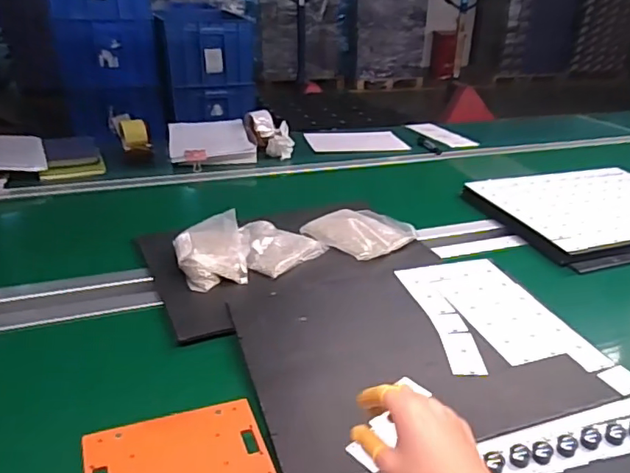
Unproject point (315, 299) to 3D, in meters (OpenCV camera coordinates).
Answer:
(0.001, 0.099, 0.834)

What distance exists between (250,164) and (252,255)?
52.8cm

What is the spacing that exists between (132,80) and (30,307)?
174.4cm

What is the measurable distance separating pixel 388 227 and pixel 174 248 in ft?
1.26

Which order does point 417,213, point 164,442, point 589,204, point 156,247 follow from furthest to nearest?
point 417,213 > point 589,204 > point 156,247 > point 164,442

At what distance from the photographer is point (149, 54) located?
7.697 feet

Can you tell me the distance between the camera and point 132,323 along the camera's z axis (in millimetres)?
754

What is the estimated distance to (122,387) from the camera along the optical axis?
74.2 cm

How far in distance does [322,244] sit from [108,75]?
176.4 cm

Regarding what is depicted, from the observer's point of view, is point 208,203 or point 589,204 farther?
point 208,203

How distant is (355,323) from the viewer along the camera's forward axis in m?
0.78

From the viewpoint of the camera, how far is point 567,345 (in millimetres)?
747

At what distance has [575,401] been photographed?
644 millimetres

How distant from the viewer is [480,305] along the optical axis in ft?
2.72

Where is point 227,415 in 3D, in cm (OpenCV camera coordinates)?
(-9.1, 18.6, 55.7)

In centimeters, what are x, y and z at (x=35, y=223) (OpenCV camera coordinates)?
(-85.4, -3.6, 171.9)

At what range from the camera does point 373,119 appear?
2897 millimetres

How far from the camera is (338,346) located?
0.74 meters

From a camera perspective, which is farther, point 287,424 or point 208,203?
point 208,203

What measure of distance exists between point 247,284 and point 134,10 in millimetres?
1835

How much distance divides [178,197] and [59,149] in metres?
0.64

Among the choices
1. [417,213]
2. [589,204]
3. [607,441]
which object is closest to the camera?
[607,441]

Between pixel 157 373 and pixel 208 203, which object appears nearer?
pixel 157 373
